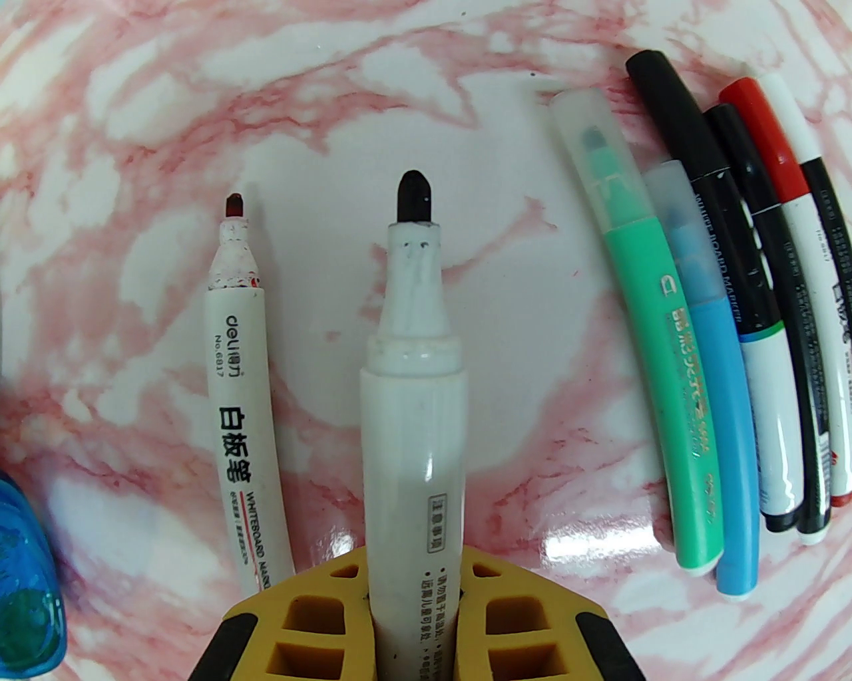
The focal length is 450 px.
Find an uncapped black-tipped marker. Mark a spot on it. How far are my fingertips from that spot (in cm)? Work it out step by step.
Where the fingertips would meet: at (389, 549), depth ≈ 9.2 cm
Uncapped black-tipped marker: at (413, 398), depth ≈ 5.4 cm
Forward = object depth - fingertip depth = 5.4 - 9.2 = -3.8 cm
Right of the fingertips ≈ 0.5 cm
Down from the fingertips ≈ -3.9 cm
Straight-line distance = √(forward² + right² + down²) = √((-3.8)² + 0.5² + (-3.9)²) = 5.5 cm
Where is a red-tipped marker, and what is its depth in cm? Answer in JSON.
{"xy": [239, 373], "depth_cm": 9.8}
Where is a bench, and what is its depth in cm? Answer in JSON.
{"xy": [465, 100], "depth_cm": 10.5}
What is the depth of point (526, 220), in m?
0.10
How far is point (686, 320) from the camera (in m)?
0.09
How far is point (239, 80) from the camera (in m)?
0.11
